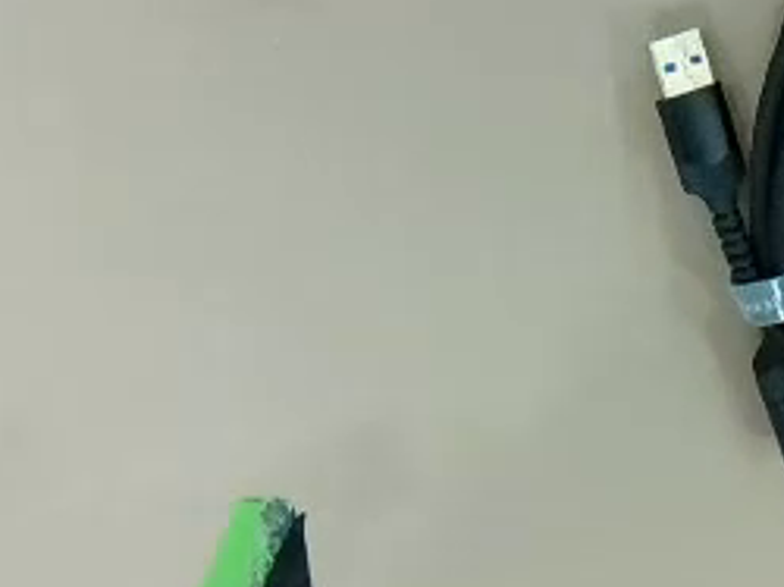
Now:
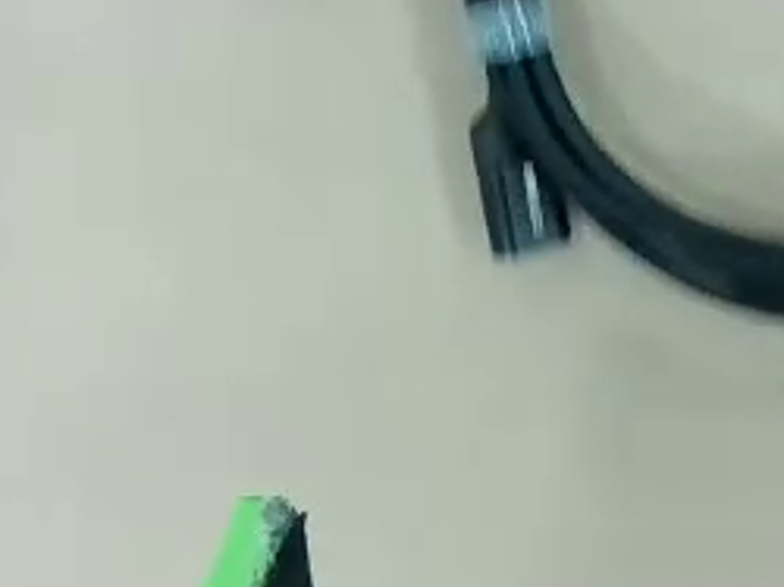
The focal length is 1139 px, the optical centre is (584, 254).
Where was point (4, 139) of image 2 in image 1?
out of view
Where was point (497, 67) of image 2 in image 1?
moved
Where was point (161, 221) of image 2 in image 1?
out of view
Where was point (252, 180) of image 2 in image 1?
out of view
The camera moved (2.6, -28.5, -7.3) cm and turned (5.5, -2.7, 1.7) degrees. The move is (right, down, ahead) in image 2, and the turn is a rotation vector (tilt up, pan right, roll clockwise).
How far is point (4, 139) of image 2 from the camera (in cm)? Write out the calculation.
In image 1: out of view, so can't triangulate
Estimated depth: about 24.1 cm
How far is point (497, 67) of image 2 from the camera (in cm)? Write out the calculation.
In image 1: it moved, so can't triangulate
Estimated depth: about 22.2 cm
